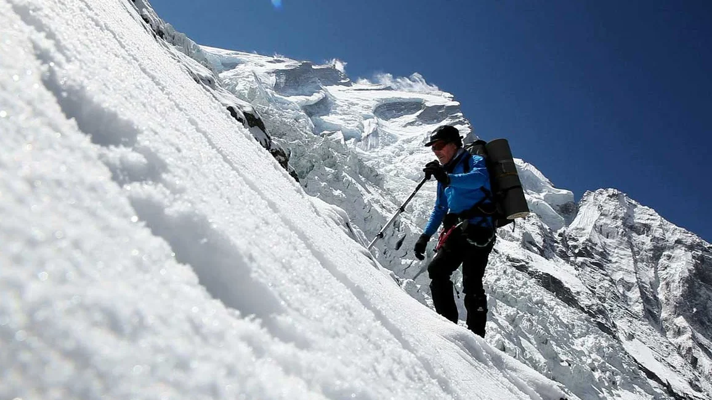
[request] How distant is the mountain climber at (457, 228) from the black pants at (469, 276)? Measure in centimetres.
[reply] 38.1 cm.
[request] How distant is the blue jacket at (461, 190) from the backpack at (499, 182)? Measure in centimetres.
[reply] 33.9 cm.
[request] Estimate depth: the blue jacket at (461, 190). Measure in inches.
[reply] 146.1 in.
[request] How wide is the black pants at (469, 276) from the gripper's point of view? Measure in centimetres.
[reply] 42.5 cm.
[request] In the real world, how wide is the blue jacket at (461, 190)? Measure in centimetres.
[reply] 49.5 cm.
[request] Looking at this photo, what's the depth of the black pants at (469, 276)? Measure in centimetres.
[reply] 369.3 cm.
